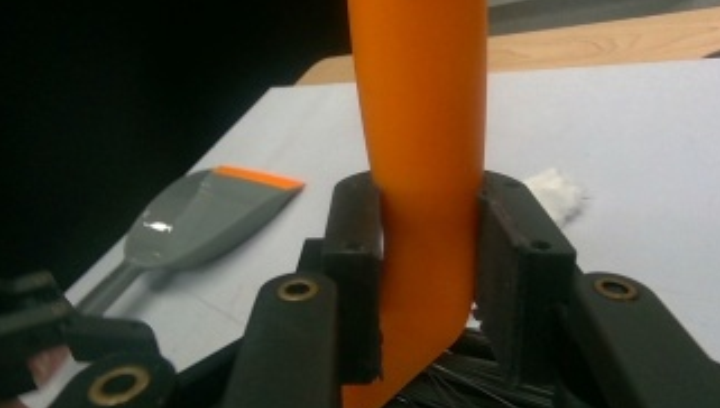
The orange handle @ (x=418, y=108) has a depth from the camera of 84 millimetres.
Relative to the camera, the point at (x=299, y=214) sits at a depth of 444 millimetres.
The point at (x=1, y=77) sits 720 millimetres from the camera.
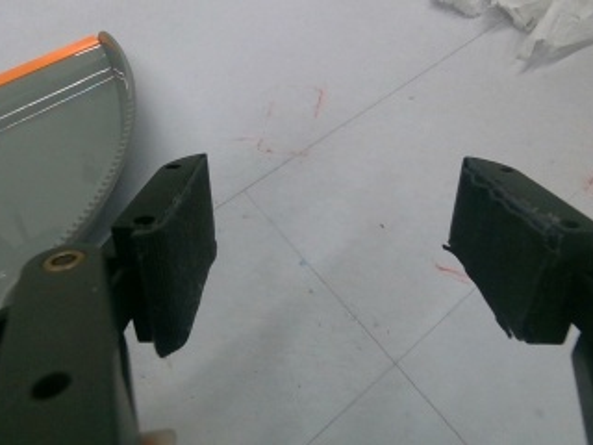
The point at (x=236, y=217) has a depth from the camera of 171 millimetres.
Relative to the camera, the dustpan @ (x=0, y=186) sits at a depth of 183 millimetres.
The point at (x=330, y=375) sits 139 millimetres from the camera.
